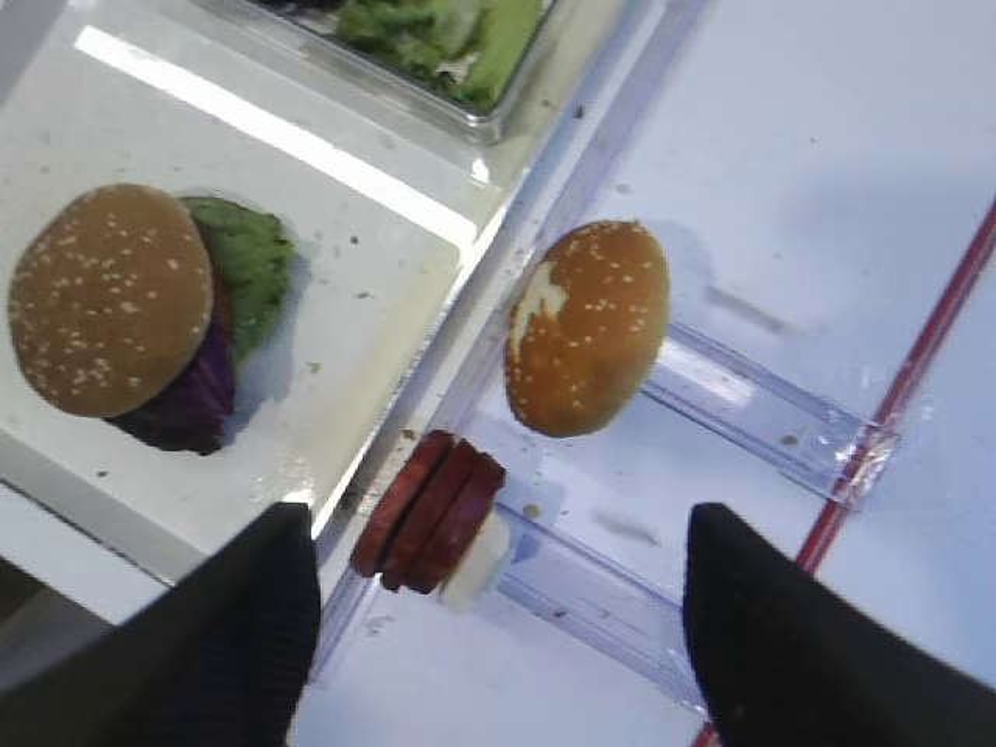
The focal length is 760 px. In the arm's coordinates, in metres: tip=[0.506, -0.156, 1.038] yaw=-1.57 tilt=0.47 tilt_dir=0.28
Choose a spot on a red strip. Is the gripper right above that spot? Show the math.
Red strip: pixel (918, 361)
Going straight down, the gripper lands at: (565, 459)
Error right in the picture ~ 0.155 m
Error up in the picture ~ 0.046 m
Picture right, in the arm's axes = (cos(yaw), sin(yaw)) = (cos(-1.57), sin(-1.57)) = (0.001, -1.000)
Picture up, in the arm's axes = (-sin(yaw), cos(yaw)) = (1.000, 0.001)
Move = error right * picture right + error up * picture up = 0.155 * (0.001, -1.000) + 0.046 * (1.000, 0.001) = (0.046, -0.155) m
New position = tip + move = (0.506, -0.156) + (0.046, -0.155) = (0.552, -0.311) m
Length of the move = sqrt(0.046**2 + (-0.155)**2) = 0.162 m
Lined up (within 0.02 m)? 0.162 >= 0.02, so no
